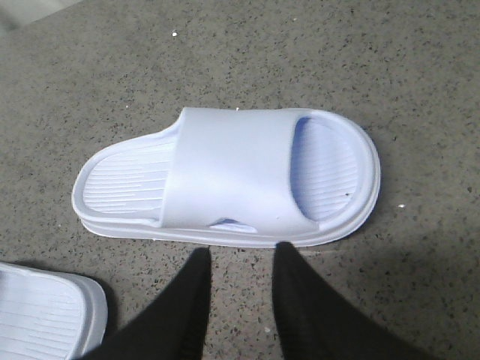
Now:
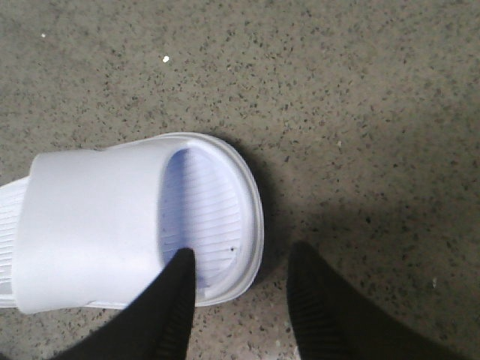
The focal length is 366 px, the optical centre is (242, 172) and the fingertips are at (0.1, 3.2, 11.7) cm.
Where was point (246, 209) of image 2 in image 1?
[366, 161]
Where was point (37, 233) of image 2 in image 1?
[187, 161]
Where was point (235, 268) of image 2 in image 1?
[349, 209]
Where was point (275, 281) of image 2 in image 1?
[377, 233]
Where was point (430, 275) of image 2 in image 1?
out of view
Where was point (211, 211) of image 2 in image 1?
[325, 168]
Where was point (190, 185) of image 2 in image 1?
[306, 148]
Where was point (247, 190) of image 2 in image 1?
[368, 149]
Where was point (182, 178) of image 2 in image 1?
[300, 143]
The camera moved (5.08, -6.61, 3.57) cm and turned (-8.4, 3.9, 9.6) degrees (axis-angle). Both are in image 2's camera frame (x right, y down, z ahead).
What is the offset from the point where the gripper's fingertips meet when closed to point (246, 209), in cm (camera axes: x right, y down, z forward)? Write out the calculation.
Same point in image 1: (366, 161)
Lens distortion: small
Corrected for the turn = (366, 161) rotated by (8.4, -3.9, -9.6) degrees = (333, 89)
Shift in y = 89 - 209 = -120 px
Pixels from centre = 89 - 172 = -83 px
Depth = (focal length × move down - pixels from centre × move ahead) / shift = (366 × (-6.61) - (-83) × 3.57) / (-120) = (-2419.26 - (-296.31)) / (-120) = -2122.95 / (-120) = 17.7 cm
Right of the camera = (x - centre x) × depth / focal length = (246 - 242) × 17.7 / 366 = 0.2 cm
Down from the camera = (y - centre y) × depth / focal length = (209 - 172) × 17.7 / 366 = 1.8 cm
From the fingertips = (right, down, depth) - fingertips = (0.2, 1.8, 17.7) - (0.1, 3.2, 11.7) = (0.1, -1.4, 6.0) cm
Between the fingers? no
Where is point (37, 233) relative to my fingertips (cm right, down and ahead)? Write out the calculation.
Same point in image 1: (187, 161)
Lens distortion: small
Corrected for the turn = (187, 161) rotated by (8.4, -3.9, -9.6) degrees = (155, 118)
Shift in x = 155 - 37 = 118 px
Pixels from centre = 155 - 242 = -87 px
Depth = (focal length × move right - pixels from centre × move ahead) / shift = (366 × 5.08 - (-87) × 3.57) / 118 = (1859.28 - (-310.59)) / 118 = 2169.87 / 118 = 18.4 cm
Right of the camera = (x - centre x) × depth / focal length = (37 - 242) × 18.4 / 366 = -10.3 cm
Down from the camera = (y - centre y) × depth / focal length = (233 - 172) × 18.4 / 366 = 3.1 cm
From the fingertips = (right, down, depth) - fingertips = (-10.3, 3.1, 18.4) - (0.1, 3.2, 11.7) = (-10.4, -0.1, 6.7) cm
Between the fingers? no
